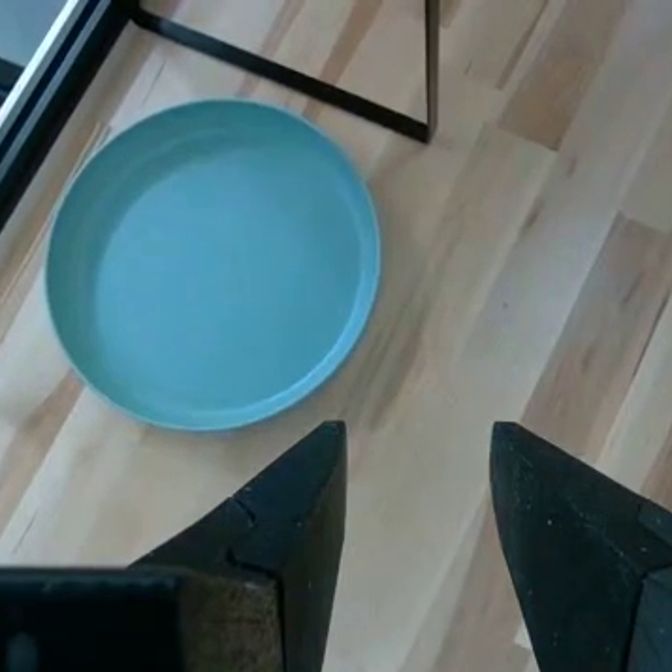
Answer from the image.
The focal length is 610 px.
Compared with the fingertips, the teal plate near <213, 262> sits off to the side by 101 mm left.
Moving straight along its axis, the tool tip reaches the level of the teal plate near <213, 262> after 246 mm.
